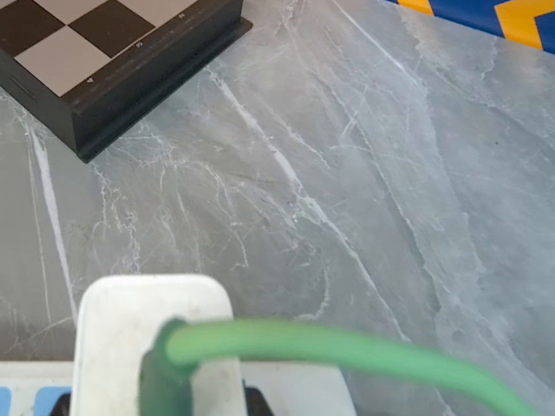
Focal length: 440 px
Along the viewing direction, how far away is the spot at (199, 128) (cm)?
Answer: roughly 25.1 cm
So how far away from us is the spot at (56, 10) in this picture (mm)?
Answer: roughly 216 mm
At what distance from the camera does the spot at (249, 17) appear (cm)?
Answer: roughly 31.3 cm
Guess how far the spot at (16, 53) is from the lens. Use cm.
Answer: roughly 19.5 cm
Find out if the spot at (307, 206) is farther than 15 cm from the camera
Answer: yes
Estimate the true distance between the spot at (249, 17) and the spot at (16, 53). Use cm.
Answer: roughly 17.1 cm
